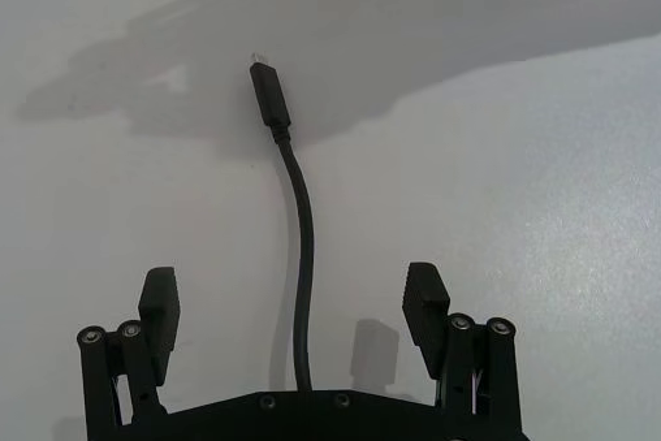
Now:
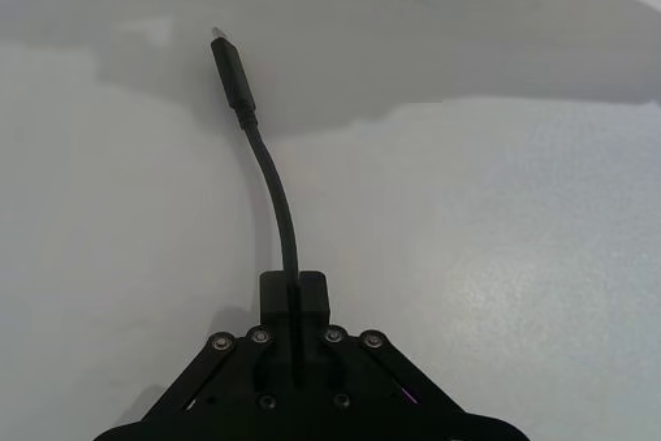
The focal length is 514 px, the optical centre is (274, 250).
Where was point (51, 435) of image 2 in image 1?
out of view
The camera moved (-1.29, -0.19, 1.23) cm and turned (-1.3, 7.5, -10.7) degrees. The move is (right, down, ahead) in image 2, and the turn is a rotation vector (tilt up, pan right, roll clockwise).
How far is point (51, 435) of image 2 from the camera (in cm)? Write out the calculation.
In image 1: out of view, so can't triangulate
Estimated depth ≈ 17.1 cm
